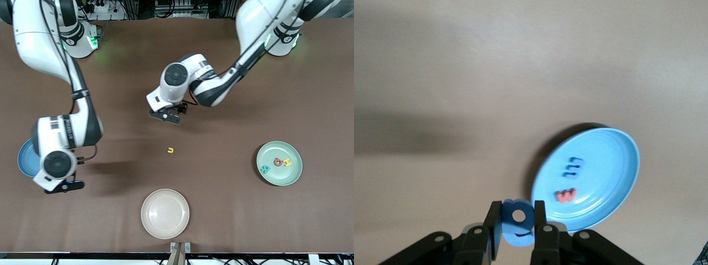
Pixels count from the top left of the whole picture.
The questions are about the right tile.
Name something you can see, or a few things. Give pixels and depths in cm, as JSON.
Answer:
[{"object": "blue plate", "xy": [613, 166], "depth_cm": 37.0}, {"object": "blue letter", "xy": [518, 222], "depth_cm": 14.6}]

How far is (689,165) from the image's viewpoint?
1.499 feet

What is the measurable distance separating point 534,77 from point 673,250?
0.645 meters

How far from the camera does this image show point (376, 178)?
24.6 cm

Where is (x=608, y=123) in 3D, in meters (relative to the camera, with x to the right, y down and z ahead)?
(0.120, -0.016, 0.335)

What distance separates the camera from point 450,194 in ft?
0.942

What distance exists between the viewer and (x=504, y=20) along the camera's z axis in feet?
0.757

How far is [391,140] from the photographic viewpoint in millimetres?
236

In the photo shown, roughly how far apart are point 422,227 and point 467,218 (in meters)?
0.060

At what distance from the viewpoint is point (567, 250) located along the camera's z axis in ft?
0.347

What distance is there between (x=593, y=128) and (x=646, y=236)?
1.243ft

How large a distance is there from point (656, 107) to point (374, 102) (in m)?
0.397

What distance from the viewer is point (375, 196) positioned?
25.3 cm

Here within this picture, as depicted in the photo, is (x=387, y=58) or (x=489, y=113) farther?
(x=489, y=113)

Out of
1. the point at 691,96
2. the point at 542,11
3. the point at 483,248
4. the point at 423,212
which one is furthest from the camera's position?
the point at 691,96

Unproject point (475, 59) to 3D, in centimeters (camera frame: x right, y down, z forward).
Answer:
(-6.3, -8.2, 23.5)

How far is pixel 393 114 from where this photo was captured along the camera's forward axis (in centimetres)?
22.7

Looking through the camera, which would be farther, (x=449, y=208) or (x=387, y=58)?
(x=449, y=208)
